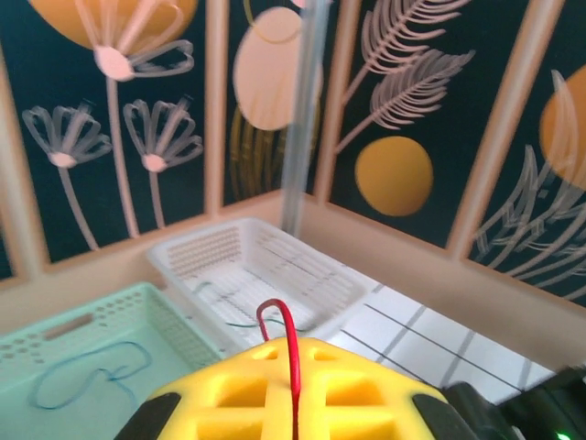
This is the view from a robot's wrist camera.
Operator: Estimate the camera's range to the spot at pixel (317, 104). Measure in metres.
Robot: I'd say 0.87m.
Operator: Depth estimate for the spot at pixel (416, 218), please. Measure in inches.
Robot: 31in.
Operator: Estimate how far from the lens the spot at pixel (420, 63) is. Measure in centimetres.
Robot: Approximately 69cm.
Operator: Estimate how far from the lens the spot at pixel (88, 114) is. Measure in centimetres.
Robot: 53cm, roughly.
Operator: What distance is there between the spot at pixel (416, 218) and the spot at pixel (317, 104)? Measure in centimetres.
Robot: About 35cm apart.
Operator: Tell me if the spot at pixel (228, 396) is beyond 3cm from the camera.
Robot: yes
